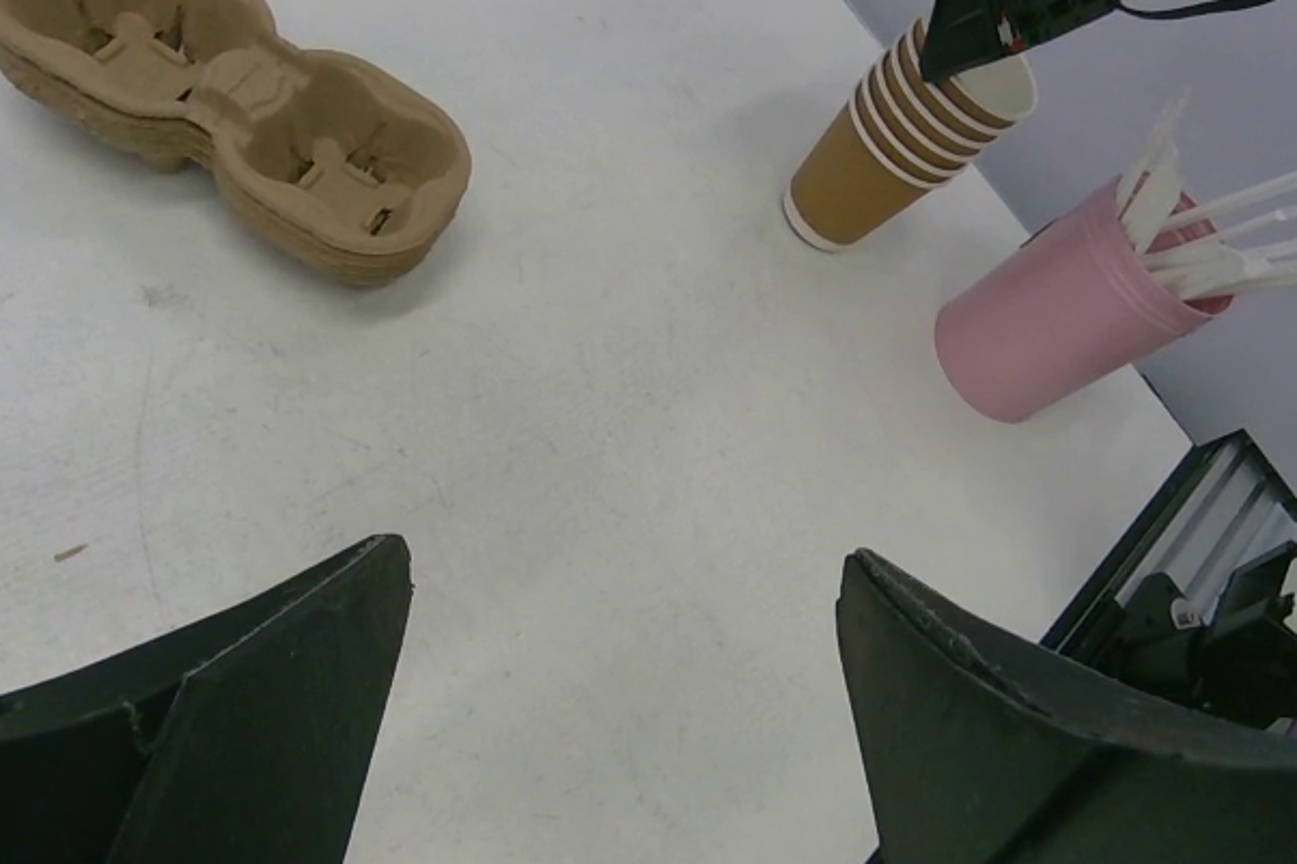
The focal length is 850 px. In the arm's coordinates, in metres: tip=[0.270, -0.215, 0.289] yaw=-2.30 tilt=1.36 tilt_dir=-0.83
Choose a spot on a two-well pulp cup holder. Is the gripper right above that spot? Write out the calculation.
Two-well pulp cup holder: at (132, 35)
Where the gripper would land: (392, 745)
Error right in the image ≈ -0.179 m
Error up in the image ≈ 0.317 m
Image right, in the arm's axes = (cos(yaw), sin(yaw)) = (cos(-2.30), sin(-2.30)) = (-0.666, -0.746)
Image up, in the arm's axes = (-sin(yaw), cos(yaw)) = (0.746, -0.666)
Move = error right × image right + error up × image up = -0.179 × (-0.666, -0.746) + 0.317 × (0.746, -0.666) = (0.356, -0.078) m
New position = tip + move = (0.270, -0.215) + (0.356, -0.078) = (0.626, -0.293) m
Length of the move = √(0.356² + (-0.078)²) = 0.364 m
Lined up (within 0.02 m)? 0.364 ≥ 0.02, so no
